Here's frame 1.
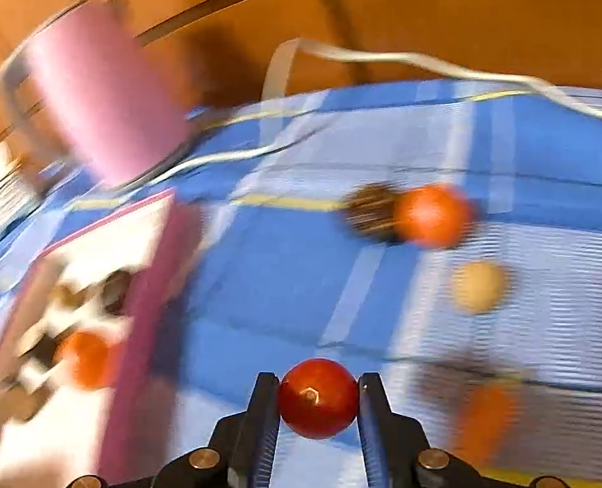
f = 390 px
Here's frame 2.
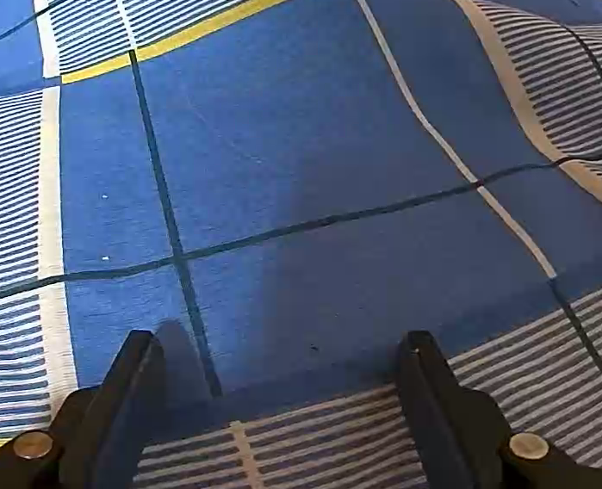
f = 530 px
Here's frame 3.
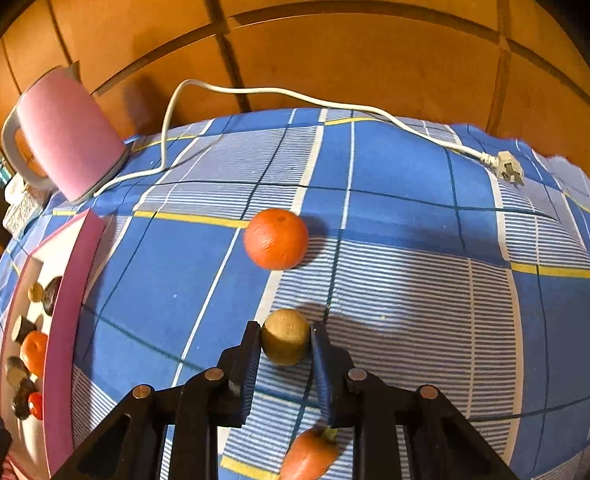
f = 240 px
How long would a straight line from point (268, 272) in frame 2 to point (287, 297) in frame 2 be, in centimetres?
0.9

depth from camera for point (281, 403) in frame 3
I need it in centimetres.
10.3

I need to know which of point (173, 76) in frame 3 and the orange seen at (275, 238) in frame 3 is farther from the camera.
point (173, 76) in frame 3

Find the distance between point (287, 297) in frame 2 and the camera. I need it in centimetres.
13.7

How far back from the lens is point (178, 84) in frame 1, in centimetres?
55.6

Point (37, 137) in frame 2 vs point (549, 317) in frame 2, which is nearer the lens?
point (549, 317) in frame 2

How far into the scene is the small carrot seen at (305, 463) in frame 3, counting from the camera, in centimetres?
6.8

